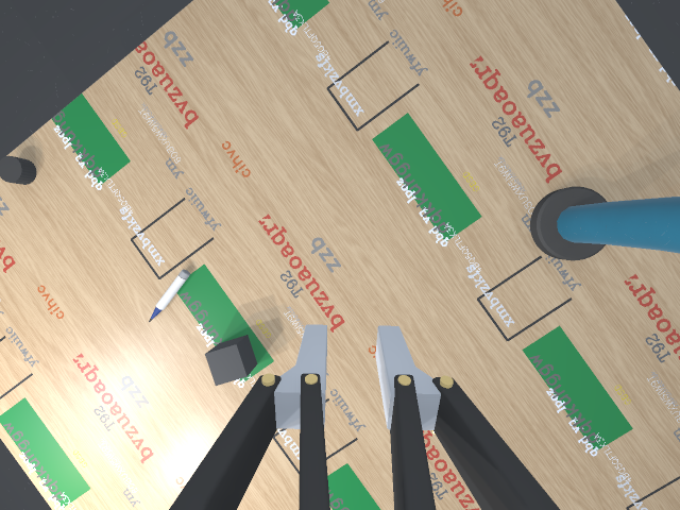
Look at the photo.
Input: Which of the two, the cube at (x=231, y=360) or the marker at (x=170, y=292), is closer to the fingers of the gripper? Return JSON.
Output: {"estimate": "cube"}
Input: How far left/right, up/down and in/out from the fingertips is pixel (x=317, y=149)? (in mm) Return JSON. Positive means right and up and forward.
Output: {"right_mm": -31, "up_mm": 41, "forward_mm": 345}
Input: Need depth of pixel (x=183, y=303) from the camera. (in mm) Return JSON.
Output: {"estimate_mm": 485}
Input: Is pixel (x=183, y=303) right of the gripper or left of it? Return JSON.
Output: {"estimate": "left"}
Input: If I wanted my jaws lined up with pixel (x=132, y=289), how far would I slide sideways? (in mm) Return JSON. Positive means right.
Output: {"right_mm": -291}
Input: How much approach distance remains between the fingertips and pixel (x=132, y=289)? (in mm) Return JSON.
Output: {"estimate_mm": 298}
